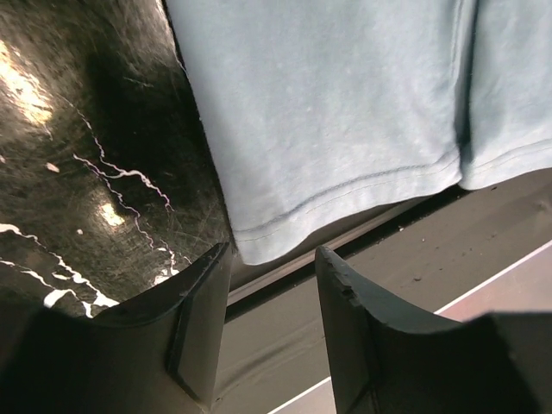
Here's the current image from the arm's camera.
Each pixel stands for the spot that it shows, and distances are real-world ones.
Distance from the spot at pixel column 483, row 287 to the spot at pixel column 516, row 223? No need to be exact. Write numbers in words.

seven centimetres

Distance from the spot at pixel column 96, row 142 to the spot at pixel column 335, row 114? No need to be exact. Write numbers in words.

ten centimetres

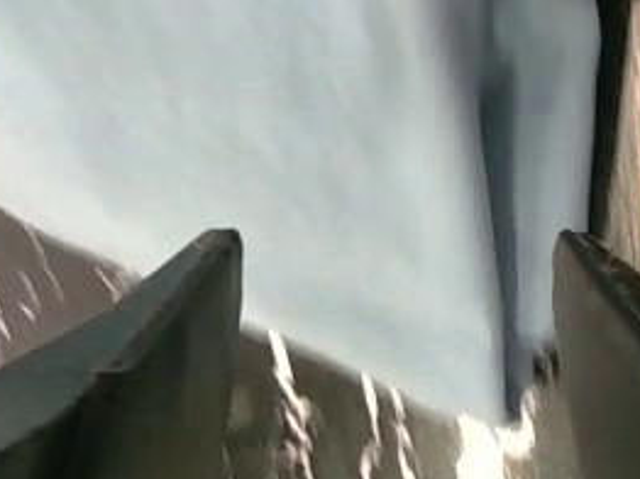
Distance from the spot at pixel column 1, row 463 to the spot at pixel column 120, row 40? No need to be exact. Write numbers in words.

eighteen centimetres

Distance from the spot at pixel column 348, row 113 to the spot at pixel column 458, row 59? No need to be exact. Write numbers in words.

three centimetres

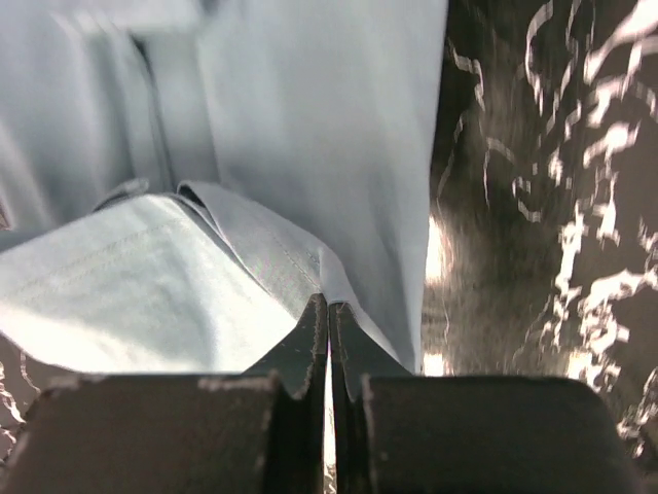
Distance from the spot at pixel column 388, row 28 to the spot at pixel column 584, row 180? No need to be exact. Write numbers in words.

twelve centimetres

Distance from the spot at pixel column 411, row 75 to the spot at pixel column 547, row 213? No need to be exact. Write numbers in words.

ten centimetres

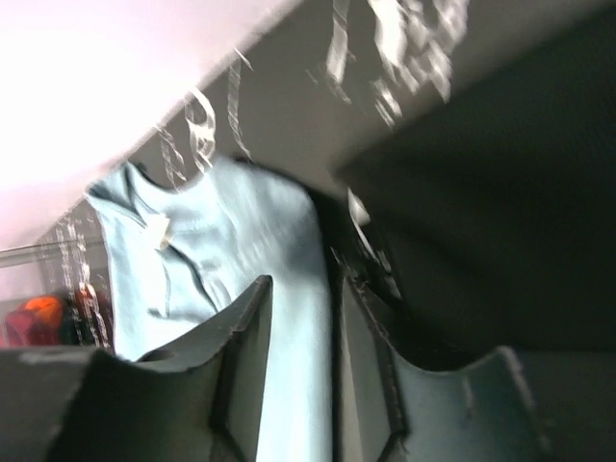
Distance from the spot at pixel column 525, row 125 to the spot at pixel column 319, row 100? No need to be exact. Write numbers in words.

eight centimetres

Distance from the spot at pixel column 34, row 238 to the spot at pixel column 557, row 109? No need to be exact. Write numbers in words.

eighty centimetres

